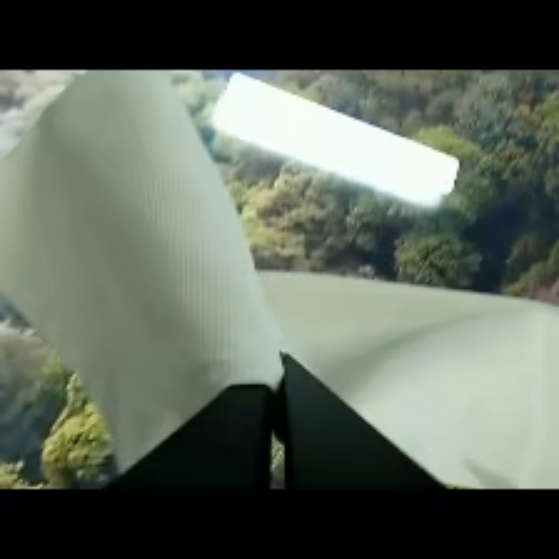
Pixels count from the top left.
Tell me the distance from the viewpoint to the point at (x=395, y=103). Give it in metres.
0.416 m

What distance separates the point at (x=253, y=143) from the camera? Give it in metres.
0.389 m

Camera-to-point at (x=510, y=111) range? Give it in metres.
0.438 m

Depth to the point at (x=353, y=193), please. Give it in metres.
0.403 m

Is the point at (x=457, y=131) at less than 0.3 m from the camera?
No

